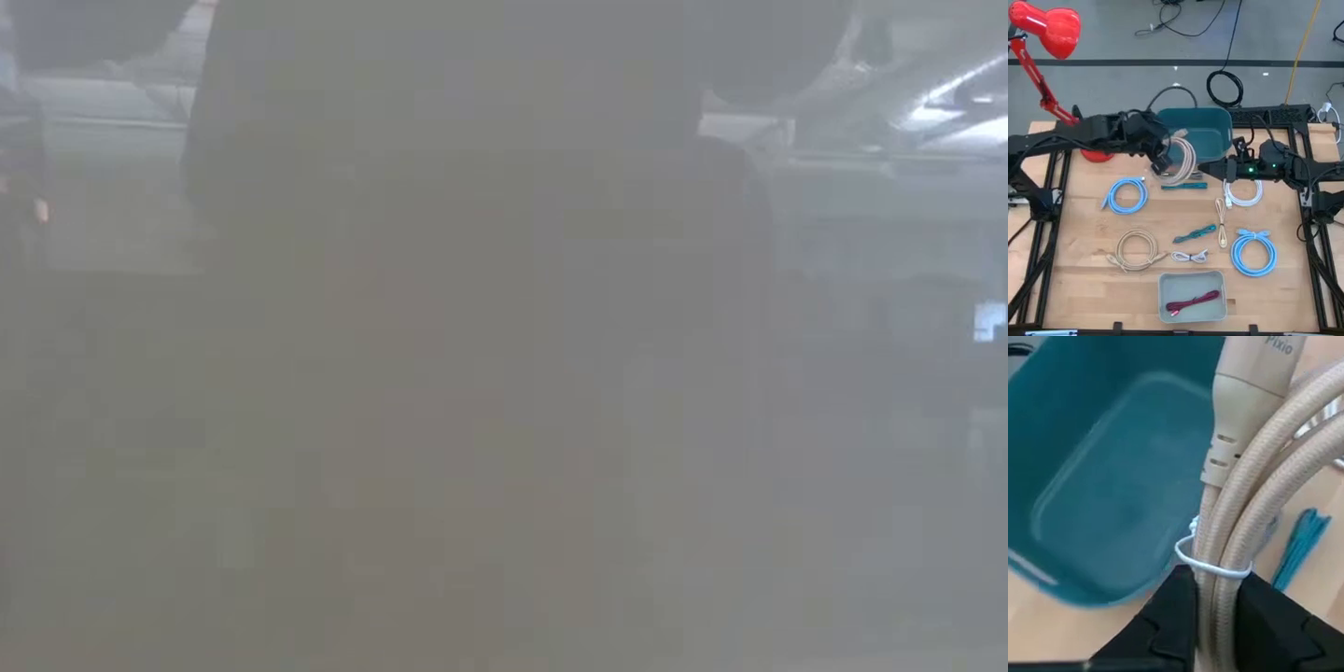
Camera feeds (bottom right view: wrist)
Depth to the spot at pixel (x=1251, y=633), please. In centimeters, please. approximately 8.3 centimeters
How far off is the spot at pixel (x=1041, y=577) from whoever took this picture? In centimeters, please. approximately 28.2 centimeters
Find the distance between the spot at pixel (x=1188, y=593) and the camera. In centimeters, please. approximately 8.6 centimeters
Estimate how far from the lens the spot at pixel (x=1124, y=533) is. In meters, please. approximately 0.372 meters
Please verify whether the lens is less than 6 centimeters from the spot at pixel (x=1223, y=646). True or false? false
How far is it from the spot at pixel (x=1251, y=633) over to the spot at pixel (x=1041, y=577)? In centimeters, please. approximately 23.3 centimeters
